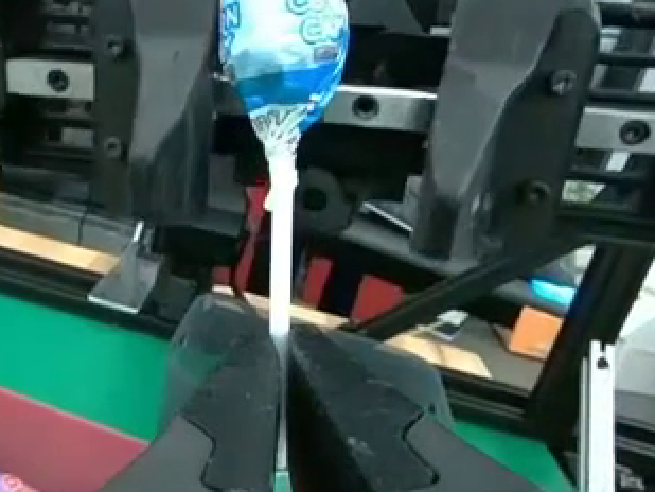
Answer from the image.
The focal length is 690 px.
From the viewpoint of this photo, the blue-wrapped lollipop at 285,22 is 10 cm away.
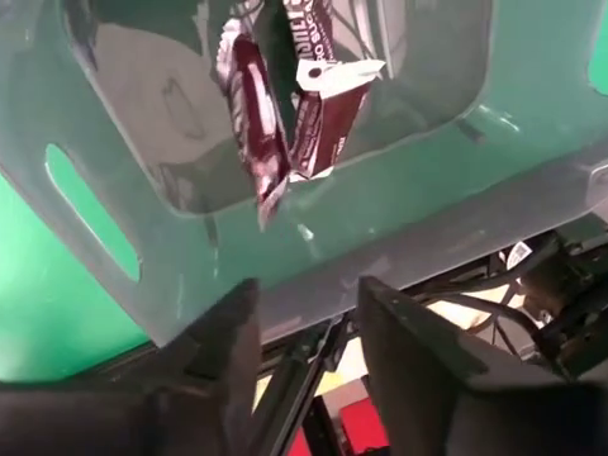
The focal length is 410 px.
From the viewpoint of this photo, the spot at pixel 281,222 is 23 cm away.
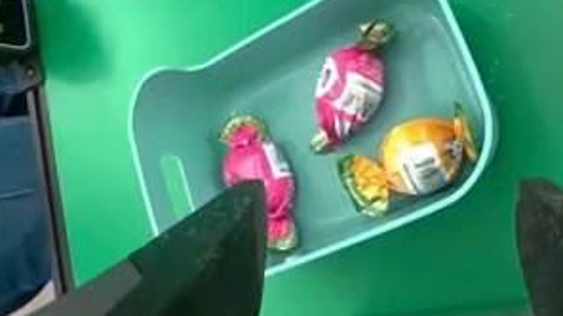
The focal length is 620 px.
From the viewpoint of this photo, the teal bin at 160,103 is 30 cm away.
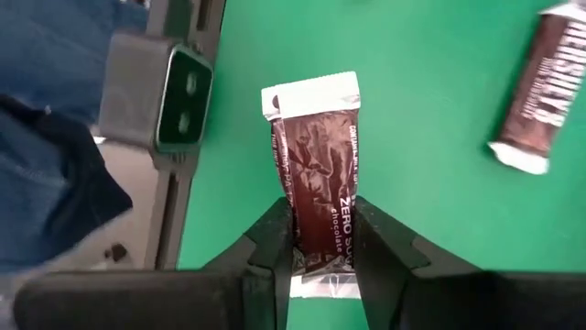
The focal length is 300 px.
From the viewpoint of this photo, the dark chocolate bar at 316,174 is 9 cm away.
